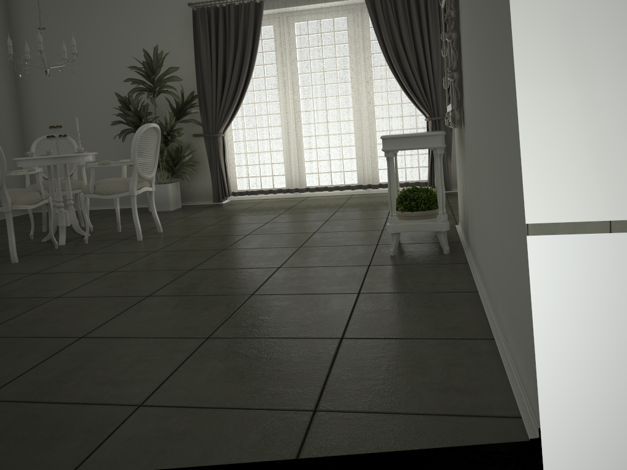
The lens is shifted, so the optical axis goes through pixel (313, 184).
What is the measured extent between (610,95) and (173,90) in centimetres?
534

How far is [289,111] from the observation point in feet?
23.1

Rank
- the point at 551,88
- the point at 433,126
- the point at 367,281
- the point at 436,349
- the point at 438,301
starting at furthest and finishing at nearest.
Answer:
the point at 433,126 → the point at 551,88 → the point at 367,281 → the point at 438,301 → the point at 436,349

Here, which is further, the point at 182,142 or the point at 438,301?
the point at 182,142

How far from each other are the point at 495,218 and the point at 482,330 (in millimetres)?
469

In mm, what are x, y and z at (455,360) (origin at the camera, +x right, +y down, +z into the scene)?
(509, 633, 1942)

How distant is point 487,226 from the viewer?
2428 mm

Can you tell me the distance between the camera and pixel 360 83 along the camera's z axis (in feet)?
22.3

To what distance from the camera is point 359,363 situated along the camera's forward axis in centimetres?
197

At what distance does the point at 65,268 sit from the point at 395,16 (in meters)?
4.65

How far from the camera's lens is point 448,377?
1.81m

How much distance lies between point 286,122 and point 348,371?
538cm

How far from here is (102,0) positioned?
7468 mm

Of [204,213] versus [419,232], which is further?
[204,213]

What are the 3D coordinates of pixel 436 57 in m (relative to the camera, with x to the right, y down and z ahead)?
(1.47, -1.51, 6.46)

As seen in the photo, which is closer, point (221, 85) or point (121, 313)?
point (121, 313)

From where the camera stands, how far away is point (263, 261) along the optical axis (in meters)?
3.72

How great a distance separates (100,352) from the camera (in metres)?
2.27

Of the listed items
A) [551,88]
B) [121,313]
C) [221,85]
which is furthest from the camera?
[221,85]

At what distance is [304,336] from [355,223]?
2.76m

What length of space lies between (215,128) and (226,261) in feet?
11.7

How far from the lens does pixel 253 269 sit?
351 cm

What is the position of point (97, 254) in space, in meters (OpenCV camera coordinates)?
(-1.77, 0.58, 4.42)
